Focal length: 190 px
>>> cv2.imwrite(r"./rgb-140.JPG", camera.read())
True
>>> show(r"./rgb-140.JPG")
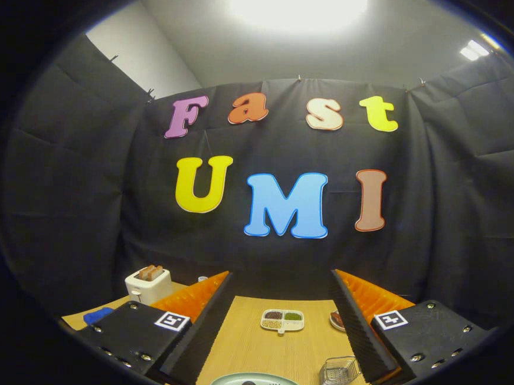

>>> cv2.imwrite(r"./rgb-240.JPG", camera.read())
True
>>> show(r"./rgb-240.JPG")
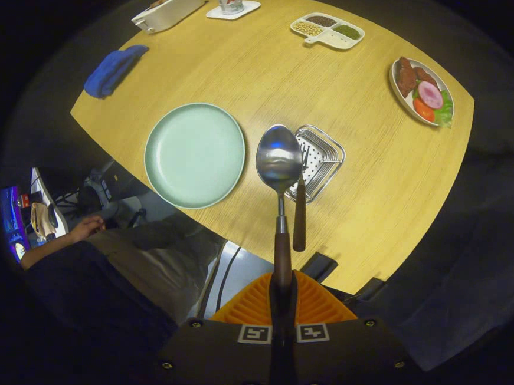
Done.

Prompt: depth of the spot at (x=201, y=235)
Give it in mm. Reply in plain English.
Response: Depth: 770 mm.

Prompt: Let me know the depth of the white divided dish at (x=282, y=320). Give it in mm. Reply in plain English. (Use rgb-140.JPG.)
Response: About 513 mm.

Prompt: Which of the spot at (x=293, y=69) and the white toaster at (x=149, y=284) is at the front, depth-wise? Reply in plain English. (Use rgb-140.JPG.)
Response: That would be the white toaster at (x=149, y=284).

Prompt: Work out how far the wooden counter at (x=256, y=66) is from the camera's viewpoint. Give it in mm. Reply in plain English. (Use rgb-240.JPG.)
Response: Around 314 mm.

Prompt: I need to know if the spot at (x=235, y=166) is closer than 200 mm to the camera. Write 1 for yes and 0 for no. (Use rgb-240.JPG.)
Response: 0

